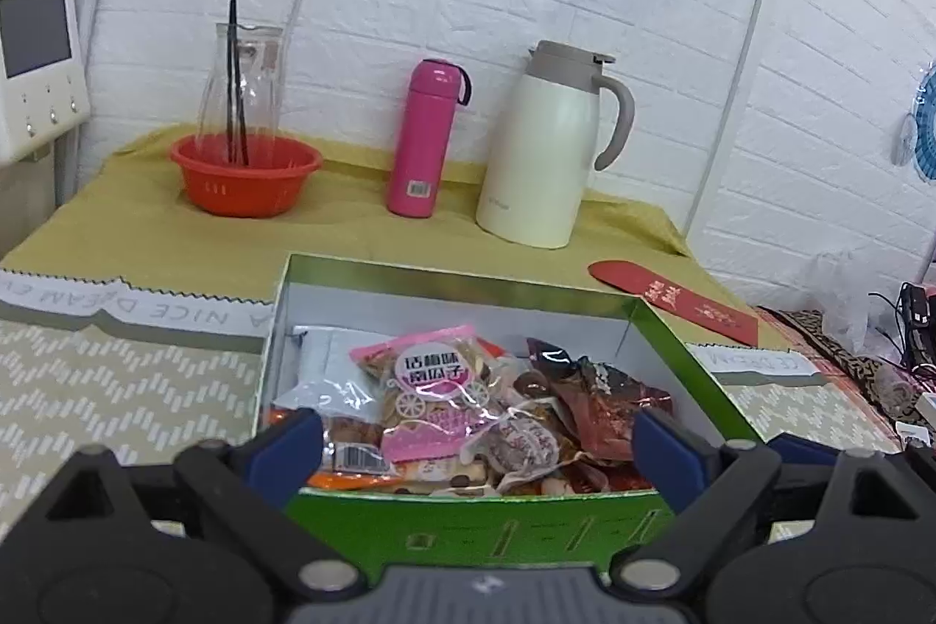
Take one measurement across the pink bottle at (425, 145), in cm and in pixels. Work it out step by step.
Physical span ~ 20.0 cm
Opposite edges: (408, 216), (447, 62)
Apparent span = sqrt((447 - 408)**2 + (216 - 62)**2) = 159 px
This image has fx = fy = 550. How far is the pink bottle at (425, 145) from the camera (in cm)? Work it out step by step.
Depth = focal length * physical span / apparent span = 550 * 20.0 / 159 = 69.2 cm
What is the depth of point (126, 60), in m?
0.571
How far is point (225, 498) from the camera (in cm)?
7.3
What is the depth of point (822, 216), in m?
0.961
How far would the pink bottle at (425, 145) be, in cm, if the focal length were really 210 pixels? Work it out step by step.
Depth = focal length * physical span / apparent span = 210 * 20.0 / 159 = 26.4 cm
